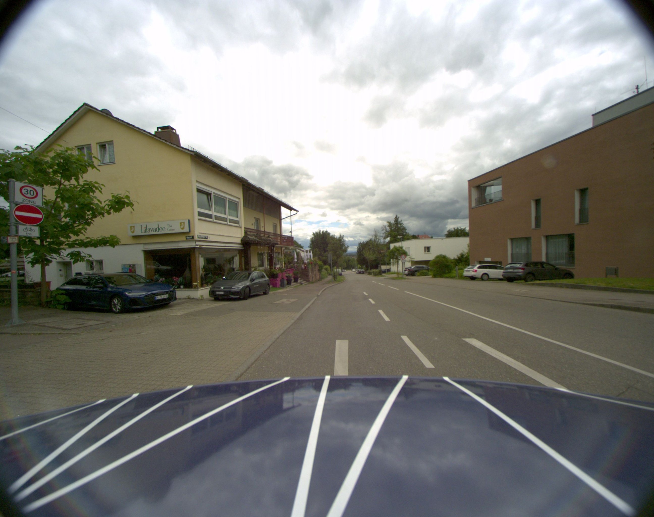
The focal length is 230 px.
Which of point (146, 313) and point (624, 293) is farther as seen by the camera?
point (624, 293)

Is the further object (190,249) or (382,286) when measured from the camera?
(382,286)

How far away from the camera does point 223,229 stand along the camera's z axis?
13444mm

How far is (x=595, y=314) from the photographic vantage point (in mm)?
7094

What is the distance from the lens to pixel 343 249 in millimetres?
30521

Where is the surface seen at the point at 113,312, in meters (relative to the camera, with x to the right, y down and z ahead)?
(-7.62, 1.83, 8.14)

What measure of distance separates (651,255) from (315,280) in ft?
88.9

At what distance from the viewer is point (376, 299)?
11.5 m

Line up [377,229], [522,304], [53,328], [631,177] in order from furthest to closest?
[377,229], [631,177], [522,304], [53,328]

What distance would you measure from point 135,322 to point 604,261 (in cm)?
2654

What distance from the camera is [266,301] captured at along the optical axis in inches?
460

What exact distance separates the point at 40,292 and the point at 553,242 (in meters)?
31.5

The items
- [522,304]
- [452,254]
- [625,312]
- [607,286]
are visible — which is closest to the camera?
[625,312]

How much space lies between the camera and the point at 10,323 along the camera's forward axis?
268 inches

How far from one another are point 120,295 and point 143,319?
134cm

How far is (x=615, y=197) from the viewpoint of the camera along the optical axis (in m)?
15.0

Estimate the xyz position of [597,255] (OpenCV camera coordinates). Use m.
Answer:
(18.80, -0.38, 16.04)

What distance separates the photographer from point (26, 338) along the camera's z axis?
5620mm

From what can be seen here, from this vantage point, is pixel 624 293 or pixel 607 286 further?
pixel 607 286

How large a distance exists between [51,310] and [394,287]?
17.7 m

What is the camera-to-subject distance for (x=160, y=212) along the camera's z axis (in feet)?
37.2

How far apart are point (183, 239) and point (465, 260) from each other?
145ft

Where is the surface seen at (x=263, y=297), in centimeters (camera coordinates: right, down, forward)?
(-379, 213, 1336)
